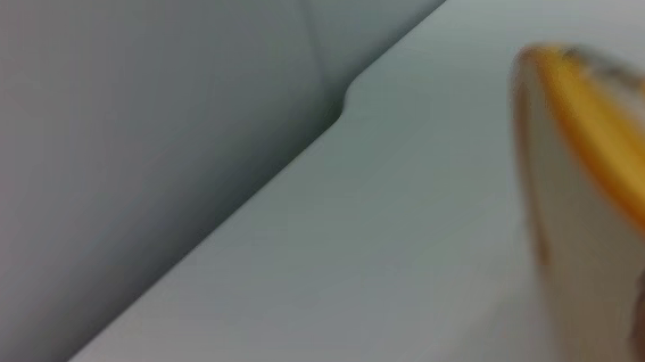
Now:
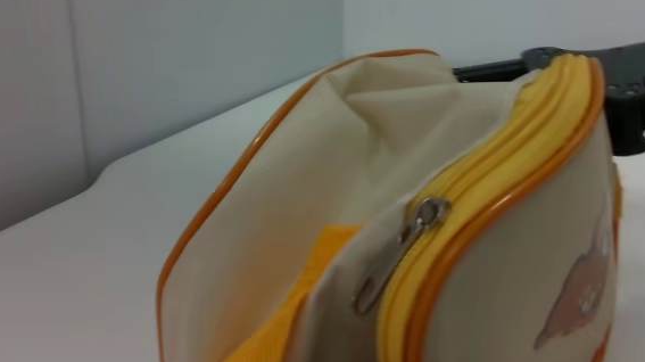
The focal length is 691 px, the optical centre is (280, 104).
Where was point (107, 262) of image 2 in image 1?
[398, 194]
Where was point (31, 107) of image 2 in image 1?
[271, 45]
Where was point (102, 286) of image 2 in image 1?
[406, 221]
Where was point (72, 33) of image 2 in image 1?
out of view
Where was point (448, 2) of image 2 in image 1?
out of view
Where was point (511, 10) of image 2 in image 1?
out of view
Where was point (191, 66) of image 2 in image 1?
out of view
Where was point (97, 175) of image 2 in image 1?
[339, 95]
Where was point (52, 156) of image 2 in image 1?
[298, 87]
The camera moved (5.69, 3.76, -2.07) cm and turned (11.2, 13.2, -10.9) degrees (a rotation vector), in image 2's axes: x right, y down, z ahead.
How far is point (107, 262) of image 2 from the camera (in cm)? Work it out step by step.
In image 1: (398, 194)
Lens distortion: small
Without the rotation = (398, 194) rotated by (-11.2, -13.2, 10.9) degrees = (207, 341)
Disparity in x = 207 − 107 = 100 px
Pixels from centre = 207 − 280 = -73 px
Depth = (focal length × move right − pixels from centre × move ahead) / disparity = (691 × 5.69 − (-73) × (-2.07)) / 100 = (3931.79 − 151.11) / 100 = 3780.68 / 100 = 37.8 cm
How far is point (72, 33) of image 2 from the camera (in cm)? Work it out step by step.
In image 1: out of view, so can't triangulate
Depth by eye ≈ 50.2 cm
